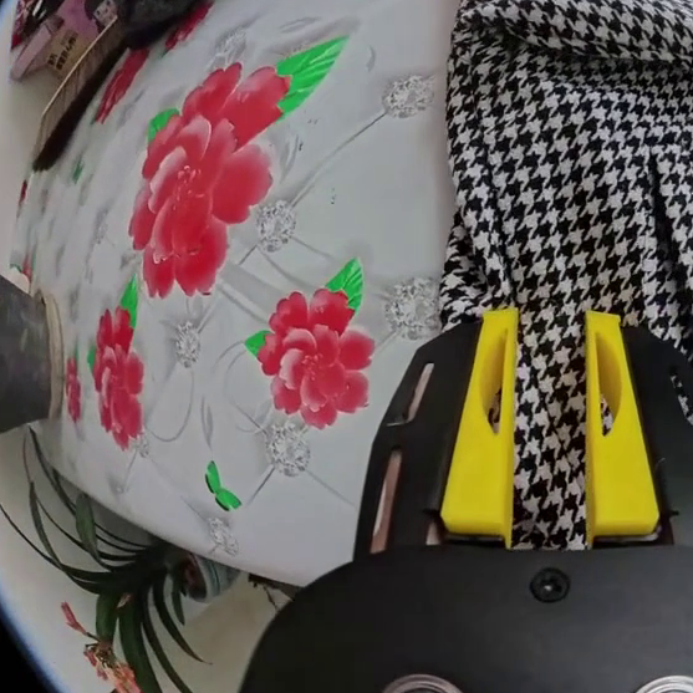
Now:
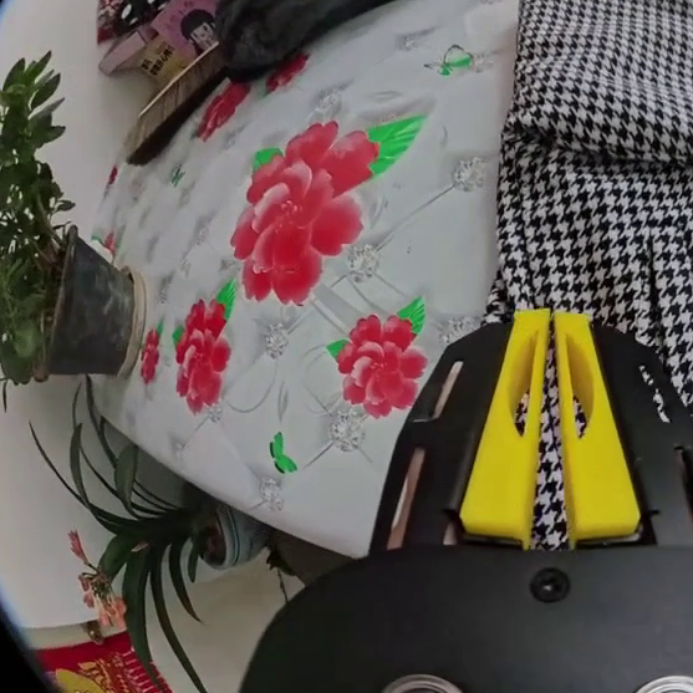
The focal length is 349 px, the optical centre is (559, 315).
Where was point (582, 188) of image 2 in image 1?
[564, 99]
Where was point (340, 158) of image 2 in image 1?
[243, 102]
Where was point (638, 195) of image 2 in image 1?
[631, 109]
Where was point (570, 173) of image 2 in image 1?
[545, 81]
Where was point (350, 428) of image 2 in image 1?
[291, 446]
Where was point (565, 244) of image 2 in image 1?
[543, 171]
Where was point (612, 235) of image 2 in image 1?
[606, 156]
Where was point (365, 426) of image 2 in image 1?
[308, 440]
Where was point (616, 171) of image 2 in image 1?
[600, 80]
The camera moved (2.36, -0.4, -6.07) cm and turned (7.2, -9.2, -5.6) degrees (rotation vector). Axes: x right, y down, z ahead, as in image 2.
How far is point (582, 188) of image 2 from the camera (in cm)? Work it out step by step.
In image 1: (564, 99)
Lens distortion: too large to triangulate
Estimated depth ≈ 23.7 cm
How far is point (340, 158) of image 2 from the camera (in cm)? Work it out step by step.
In image 1: (243, 102)
Lens distortion: too large to triangulate
Estimated depth ≈ 28.8 cm
